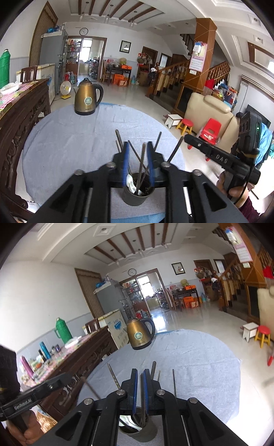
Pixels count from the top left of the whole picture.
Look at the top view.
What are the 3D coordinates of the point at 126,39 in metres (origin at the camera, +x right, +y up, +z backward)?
(-0.445, 3.586, -3.808)

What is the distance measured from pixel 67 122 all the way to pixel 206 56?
8.265 feet

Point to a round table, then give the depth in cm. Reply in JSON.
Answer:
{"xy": [60, 140], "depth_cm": 39.8}

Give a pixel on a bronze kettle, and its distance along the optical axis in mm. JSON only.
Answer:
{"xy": [86, 98], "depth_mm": 602}

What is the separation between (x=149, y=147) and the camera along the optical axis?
0.355 ft

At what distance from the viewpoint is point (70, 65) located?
10.843ft

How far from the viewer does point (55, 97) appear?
2.09 meters

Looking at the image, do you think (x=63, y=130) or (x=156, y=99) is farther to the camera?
(x=156, y=99)

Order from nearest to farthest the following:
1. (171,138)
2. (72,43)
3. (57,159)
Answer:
(57,159), (171,138), (72,43)

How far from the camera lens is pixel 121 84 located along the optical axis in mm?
4233

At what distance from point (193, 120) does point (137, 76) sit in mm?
4049

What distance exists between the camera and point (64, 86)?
2024mm

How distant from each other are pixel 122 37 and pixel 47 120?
4.83 meters

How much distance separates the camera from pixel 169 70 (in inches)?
129.09

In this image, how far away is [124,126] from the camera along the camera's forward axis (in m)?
0.63

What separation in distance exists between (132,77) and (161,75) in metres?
2.07

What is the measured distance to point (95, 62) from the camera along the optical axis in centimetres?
406.3

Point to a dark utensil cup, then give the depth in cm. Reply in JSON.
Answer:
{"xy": [135, 193], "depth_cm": 20.8}

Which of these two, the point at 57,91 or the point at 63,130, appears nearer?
the point at 63,130

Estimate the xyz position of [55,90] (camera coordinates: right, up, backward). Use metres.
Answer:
(-2.171, 0.749, -2.136)
